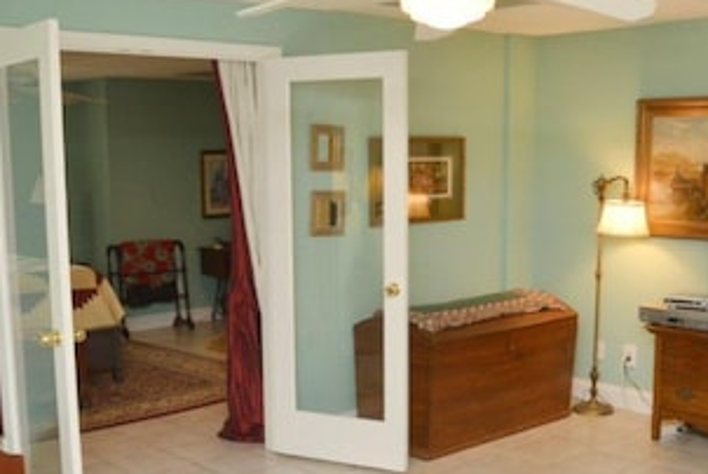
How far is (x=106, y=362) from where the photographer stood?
6.69 metres

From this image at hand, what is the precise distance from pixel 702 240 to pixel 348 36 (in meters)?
2.33

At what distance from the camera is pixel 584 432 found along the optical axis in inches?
217

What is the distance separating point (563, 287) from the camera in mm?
6305

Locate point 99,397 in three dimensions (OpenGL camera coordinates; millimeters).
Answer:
(-1674, -1060, -6303)

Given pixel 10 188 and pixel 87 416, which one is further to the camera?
pixel 87 416

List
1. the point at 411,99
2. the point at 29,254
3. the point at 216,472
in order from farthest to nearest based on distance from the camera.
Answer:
the point at 411,99
the point at 216,472
the point at 29,254

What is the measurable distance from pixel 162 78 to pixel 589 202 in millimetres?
4598

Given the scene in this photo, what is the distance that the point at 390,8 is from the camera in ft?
16.9

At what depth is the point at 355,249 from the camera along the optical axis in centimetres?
506

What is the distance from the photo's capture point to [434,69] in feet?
19.0

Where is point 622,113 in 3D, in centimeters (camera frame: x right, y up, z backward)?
(163, 74, -592)

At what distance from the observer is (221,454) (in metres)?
5.15

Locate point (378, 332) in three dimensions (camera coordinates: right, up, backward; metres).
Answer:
(0.13, -0.50, -4.99)

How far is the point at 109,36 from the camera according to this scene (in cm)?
436

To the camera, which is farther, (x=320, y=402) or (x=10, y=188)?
(x=320, y=402)

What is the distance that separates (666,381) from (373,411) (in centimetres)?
164

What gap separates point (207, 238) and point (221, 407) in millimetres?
3704

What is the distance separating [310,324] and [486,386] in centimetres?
103

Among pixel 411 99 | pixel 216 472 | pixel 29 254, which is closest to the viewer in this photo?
pixel 29 254

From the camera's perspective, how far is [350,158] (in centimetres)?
506

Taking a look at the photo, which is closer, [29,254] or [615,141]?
[29,254]

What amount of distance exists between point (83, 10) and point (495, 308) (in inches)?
108
